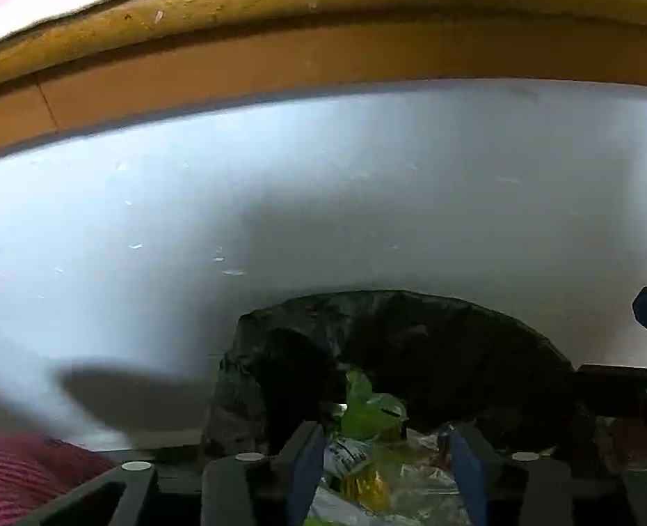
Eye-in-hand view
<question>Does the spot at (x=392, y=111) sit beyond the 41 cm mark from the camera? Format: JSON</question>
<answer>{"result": false}</answer>
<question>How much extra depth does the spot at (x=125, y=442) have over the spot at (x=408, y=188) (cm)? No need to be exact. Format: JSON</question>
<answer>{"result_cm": 32}</answer>
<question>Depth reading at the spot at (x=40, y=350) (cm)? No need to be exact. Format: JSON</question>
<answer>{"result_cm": 43}</answer>
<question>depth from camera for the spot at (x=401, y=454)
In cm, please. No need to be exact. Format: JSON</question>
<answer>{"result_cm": 38}</answer>
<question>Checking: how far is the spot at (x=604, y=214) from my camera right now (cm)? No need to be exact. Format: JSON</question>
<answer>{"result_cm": 34}</answer>
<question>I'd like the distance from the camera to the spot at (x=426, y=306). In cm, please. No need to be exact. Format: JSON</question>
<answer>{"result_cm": 38}</answer>
